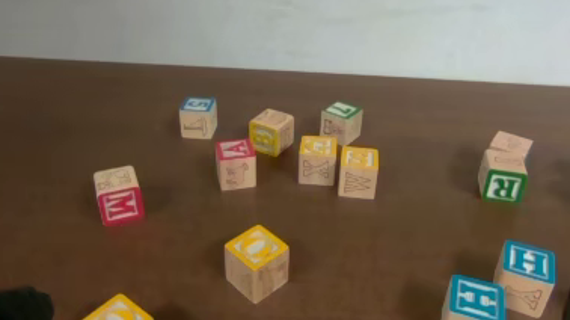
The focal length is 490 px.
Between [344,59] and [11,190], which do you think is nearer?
[11,190]

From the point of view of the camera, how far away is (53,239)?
36.1 centimetres

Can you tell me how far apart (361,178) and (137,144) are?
21.7cm

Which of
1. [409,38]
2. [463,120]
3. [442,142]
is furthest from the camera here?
[409,38]

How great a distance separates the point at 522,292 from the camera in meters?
0.298

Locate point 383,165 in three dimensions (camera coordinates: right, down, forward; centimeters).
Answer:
(9.0, 0.5, 44.6)

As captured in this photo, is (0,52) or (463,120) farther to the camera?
(0,52)

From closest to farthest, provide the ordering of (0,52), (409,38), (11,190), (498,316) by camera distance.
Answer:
(498,316), (11,190), (409,38), (0,52)

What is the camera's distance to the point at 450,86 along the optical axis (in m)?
0.590

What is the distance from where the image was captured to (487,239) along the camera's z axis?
1.199 feet

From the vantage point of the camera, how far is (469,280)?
0.951ft

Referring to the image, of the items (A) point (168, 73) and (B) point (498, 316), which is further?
(A) point (168, 73)

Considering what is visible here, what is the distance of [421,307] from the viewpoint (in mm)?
312

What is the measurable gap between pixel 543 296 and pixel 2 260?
1.159ft

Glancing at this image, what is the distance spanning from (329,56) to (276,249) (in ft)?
1.178

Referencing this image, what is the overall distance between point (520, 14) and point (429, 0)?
4.27 inches

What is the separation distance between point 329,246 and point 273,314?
0.072 m

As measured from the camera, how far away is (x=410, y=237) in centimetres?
36.6

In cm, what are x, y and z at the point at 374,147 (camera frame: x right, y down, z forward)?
(8.7, -1.3, 47.3)

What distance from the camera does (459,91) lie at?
0.582 metres

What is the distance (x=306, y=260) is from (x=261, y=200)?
0.247 feet

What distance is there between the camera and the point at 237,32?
60.6 cm

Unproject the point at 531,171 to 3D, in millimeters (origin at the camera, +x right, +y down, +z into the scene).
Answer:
(225, 10, 442)
